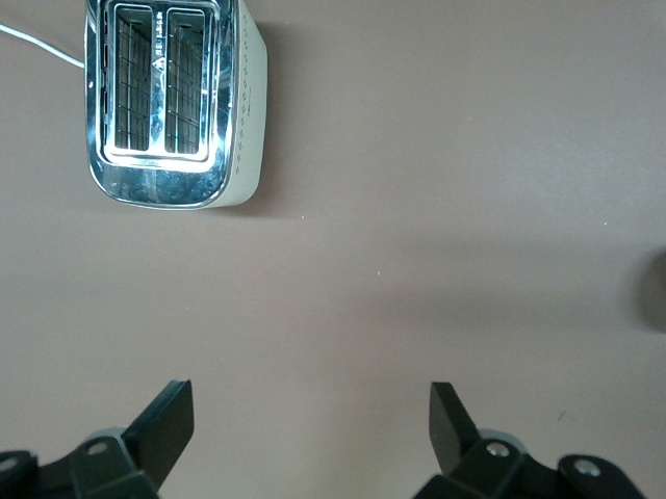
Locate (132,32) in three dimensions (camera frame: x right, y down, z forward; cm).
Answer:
(-21.8, -23.7, 42.7)

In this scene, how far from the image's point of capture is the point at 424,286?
0.60 metres

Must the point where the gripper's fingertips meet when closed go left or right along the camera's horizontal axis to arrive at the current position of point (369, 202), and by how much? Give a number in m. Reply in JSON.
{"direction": "right", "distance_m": 0.059}

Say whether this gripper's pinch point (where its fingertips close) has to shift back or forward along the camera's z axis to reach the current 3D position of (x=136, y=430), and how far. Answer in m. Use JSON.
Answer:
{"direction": "back", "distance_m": 0.047}

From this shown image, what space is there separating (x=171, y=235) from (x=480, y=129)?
1.565ft

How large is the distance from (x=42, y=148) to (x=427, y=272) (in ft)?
1.96

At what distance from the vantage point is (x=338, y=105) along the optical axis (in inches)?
22.48

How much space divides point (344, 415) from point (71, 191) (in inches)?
21.16

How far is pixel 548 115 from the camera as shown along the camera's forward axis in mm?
568

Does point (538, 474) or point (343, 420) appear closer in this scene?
point (538, 474)

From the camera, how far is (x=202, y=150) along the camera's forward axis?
0.41 metres

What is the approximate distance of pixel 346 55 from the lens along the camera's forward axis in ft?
1.84

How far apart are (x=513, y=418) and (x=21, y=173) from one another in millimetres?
838

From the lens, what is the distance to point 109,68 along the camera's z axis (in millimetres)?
402

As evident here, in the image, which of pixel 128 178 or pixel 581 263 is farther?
pixel 581 263

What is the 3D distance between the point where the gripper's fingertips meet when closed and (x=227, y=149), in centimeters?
31.5

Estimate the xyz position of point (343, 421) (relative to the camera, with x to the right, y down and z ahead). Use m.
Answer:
(0.012, 0.266, 0.638)

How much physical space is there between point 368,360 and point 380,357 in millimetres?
18

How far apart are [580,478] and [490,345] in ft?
1.84

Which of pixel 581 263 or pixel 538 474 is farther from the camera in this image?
pixel 581 263

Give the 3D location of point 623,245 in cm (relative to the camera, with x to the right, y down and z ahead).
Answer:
(42.6, -1.2, 59.2)

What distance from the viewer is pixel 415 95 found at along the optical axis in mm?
568

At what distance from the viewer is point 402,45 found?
55.9 centimetres

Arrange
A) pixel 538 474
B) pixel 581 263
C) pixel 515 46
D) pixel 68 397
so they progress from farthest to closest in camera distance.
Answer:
pixel 68 397, pixel 581 263, pixel 515 46, pixel 538 474

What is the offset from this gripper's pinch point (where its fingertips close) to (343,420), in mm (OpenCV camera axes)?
(22, 202, 473)

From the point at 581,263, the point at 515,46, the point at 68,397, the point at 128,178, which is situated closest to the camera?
the point at 128,178

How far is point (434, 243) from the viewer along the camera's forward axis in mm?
596
